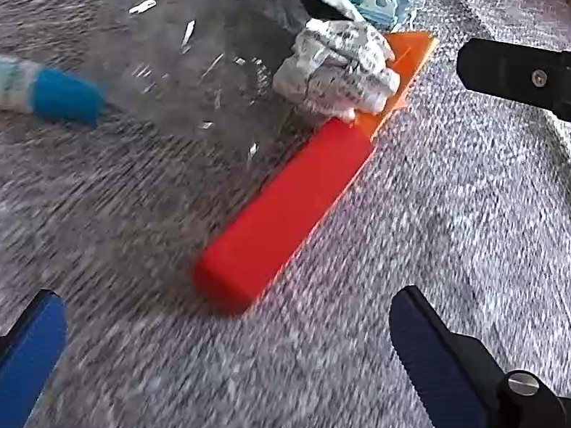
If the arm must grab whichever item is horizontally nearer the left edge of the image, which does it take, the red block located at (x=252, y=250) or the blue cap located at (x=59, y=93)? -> the blue cap
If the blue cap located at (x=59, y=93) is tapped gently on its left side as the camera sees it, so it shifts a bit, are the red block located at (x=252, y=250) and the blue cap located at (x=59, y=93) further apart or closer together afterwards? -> closer together
